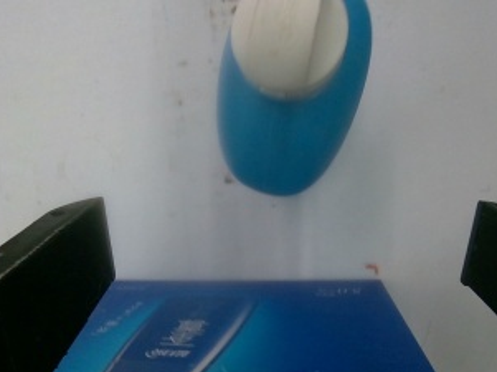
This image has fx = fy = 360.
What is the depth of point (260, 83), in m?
0.103
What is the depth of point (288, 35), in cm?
9.3
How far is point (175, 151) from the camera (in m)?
0.302
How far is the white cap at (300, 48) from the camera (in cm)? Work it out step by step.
Physical span ≈ 3.1 cm
Edges: (233, 48), (344, 48)
Span in the image = 344 - 233 = 111 px
Depth = focal length · physical span / span in the image = 360 · 3.1 / 111 = 10.1 cm
